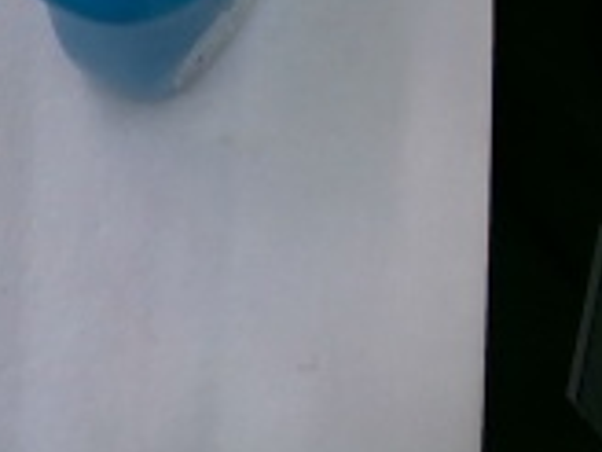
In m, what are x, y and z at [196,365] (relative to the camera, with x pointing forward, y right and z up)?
(0.270, -0.036, -0.048)

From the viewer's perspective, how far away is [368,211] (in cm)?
27.7

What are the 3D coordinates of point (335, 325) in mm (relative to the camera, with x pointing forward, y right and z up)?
(277, 11, -34)

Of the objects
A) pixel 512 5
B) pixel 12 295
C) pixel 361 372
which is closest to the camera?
pixel 12 295

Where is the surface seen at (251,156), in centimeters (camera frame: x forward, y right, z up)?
(26.9, -1.7, 2.3)

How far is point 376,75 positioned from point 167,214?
8.4 centimetres

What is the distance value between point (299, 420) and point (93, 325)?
7.8 cm

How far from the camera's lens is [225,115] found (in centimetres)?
26.7

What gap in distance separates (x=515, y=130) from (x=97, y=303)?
21.5 centimetres

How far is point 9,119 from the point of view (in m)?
0.25

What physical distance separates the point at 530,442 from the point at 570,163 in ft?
0.43

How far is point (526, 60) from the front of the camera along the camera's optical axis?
38.6 centimetres

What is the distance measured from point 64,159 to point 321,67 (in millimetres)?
91

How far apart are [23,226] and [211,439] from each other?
0.10 meters

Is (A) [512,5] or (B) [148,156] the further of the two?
(A) [512,5]

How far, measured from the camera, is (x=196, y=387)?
0.887ft

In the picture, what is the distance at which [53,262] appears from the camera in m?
0.26

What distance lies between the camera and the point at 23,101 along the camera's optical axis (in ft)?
0.84

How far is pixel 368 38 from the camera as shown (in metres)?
0.27

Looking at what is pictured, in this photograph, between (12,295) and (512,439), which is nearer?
(12,295)

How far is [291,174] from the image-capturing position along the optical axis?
27.2 cm

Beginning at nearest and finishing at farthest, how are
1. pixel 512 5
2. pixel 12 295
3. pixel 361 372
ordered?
pixel 12 295
pixel 361 372
pixel 512 5
